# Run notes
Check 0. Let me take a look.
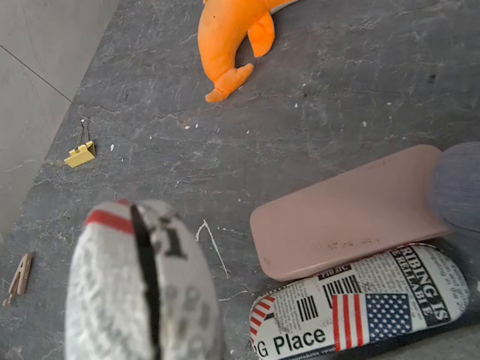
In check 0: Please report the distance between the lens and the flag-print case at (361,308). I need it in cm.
27.1 centimetres
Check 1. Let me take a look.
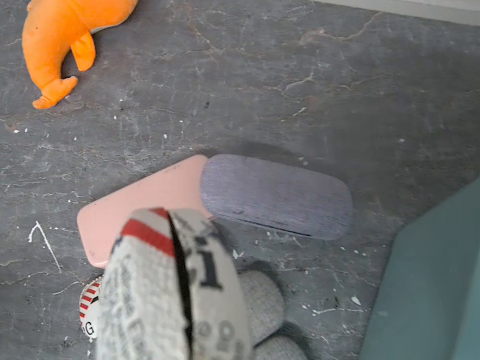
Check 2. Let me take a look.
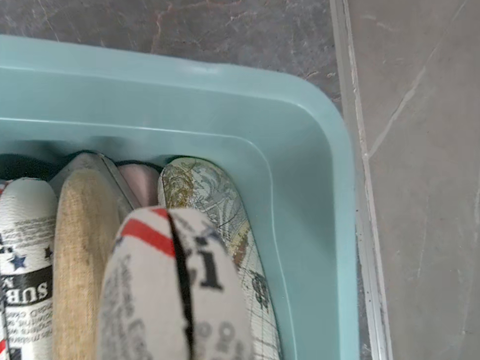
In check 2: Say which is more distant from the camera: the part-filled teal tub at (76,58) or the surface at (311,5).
the surface at (311,5)
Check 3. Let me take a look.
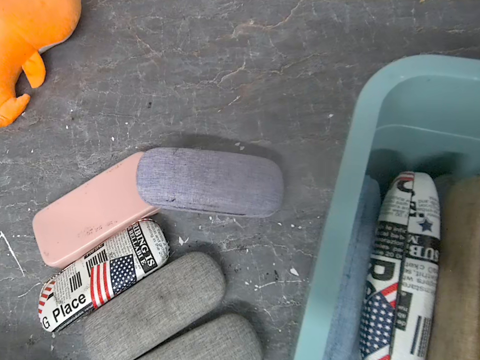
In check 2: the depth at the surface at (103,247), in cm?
15.6 centimetres
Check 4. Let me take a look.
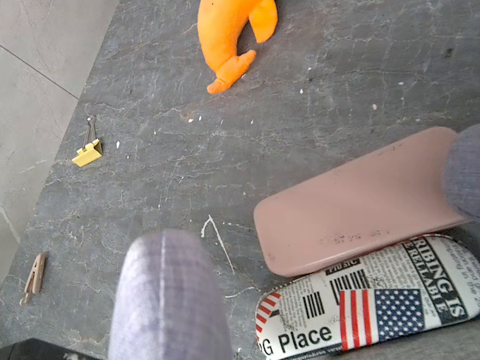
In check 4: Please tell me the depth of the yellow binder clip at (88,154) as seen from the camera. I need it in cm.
48.6 centimetres
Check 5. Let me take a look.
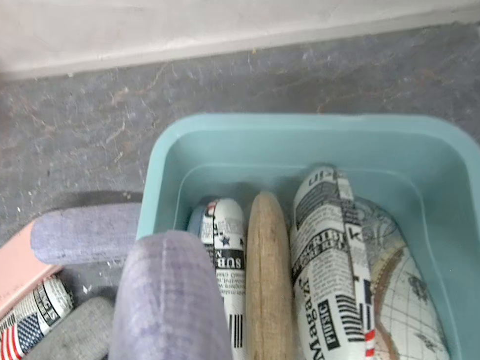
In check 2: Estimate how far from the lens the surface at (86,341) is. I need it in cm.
14.1 centimetres
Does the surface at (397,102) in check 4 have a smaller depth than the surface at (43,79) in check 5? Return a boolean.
true
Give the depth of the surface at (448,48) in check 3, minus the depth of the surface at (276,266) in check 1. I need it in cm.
8.4 centimetres
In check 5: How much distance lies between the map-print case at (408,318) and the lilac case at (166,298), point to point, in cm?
21.8 centimetres
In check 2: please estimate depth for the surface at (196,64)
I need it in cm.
15.3 centimetres
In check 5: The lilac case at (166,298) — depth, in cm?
7.3 centimetres
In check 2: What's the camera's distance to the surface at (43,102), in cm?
14.6 centimetres
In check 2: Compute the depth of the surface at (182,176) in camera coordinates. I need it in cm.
22.0 centimetres
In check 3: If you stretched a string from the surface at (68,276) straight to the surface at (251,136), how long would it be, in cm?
26.3 centimetres
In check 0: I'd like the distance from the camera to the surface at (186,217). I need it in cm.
39.4 centimetres
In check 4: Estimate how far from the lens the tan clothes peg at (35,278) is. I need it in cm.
45.9 centimetres
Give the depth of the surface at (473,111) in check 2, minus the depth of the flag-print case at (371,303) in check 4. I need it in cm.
11.6 centimetres
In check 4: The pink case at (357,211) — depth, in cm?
29.0 centimetres
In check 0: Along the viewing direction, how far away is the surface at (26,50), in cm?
53.0 centimetres
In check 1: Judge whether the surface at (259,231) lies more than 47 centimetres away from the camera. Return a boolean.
false
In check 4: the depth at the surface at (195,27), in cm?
48.3 centimetres
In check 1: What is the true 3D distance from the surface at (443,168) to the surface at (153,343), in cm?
42.2 centimetres
